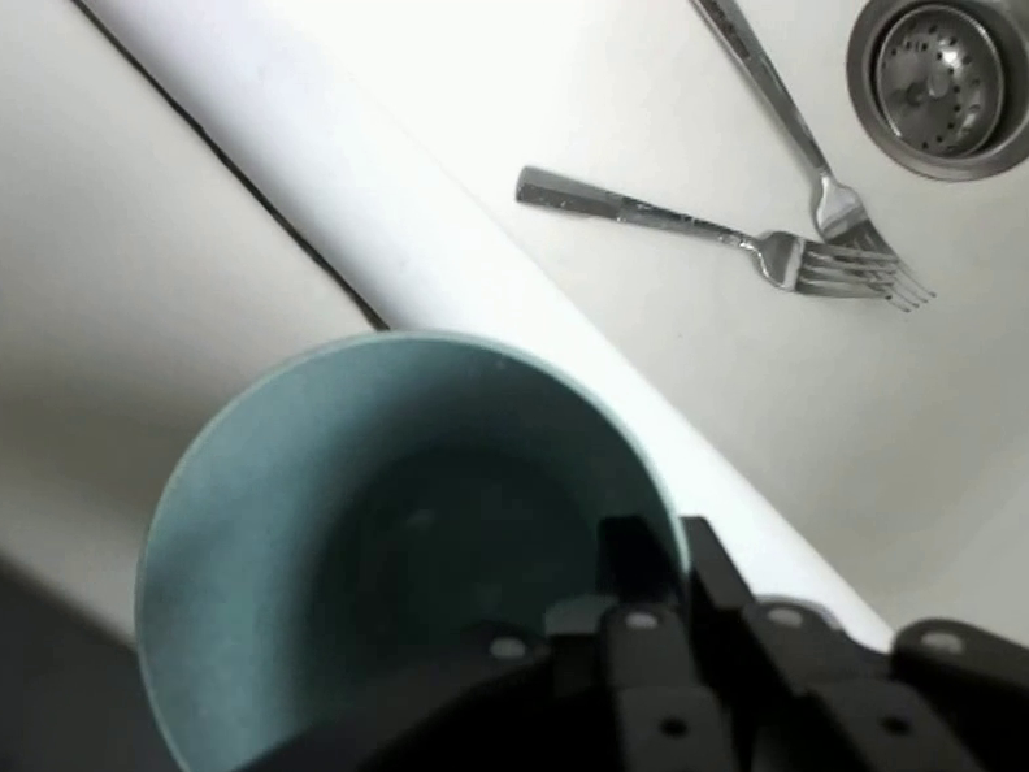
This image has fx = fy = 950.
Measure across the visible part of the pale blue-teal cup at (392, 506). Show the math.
Real span ≈ 8.2 cm
Edge pixels: (138, 624), (604, 408)
Span in the image = sqrt((604 - 138)^2 + (624 - 408)^2) = 514 px
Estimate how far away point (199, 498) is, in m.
0.165
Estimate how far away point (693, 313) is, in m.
0.465
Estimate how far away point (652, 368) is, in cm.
46.1
